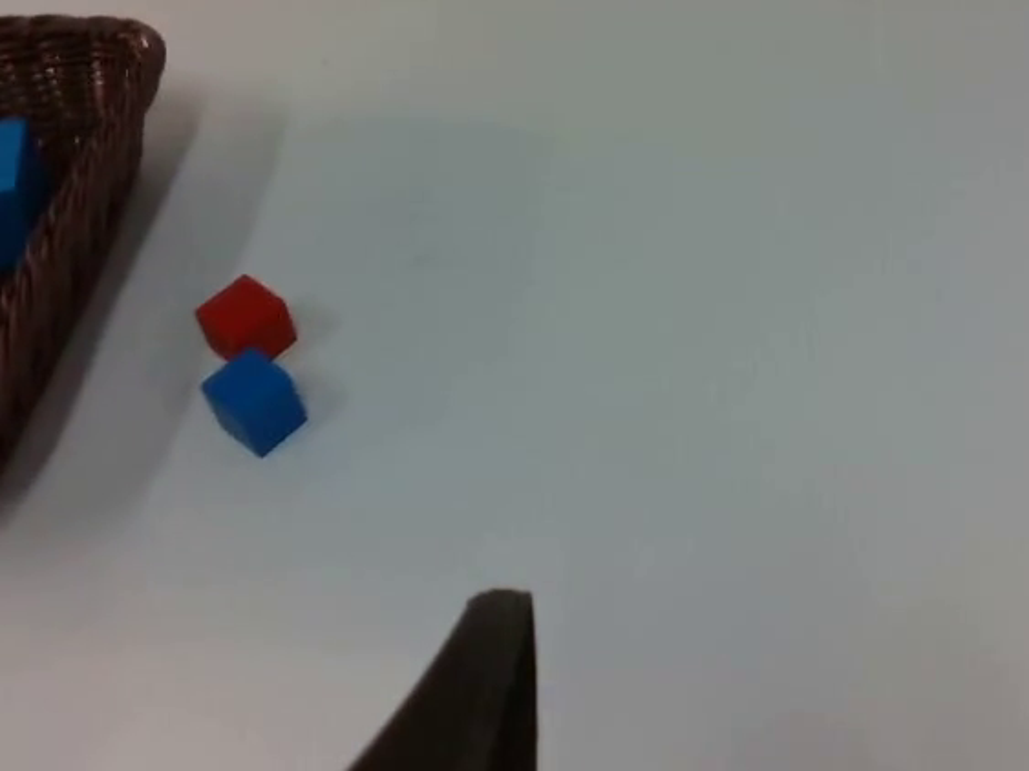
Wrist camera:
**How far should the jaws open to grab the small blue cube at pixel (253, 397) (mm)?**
38

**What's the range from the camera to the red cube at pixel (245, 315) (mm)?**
508

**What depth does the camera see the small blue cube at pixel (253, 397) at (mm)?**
474

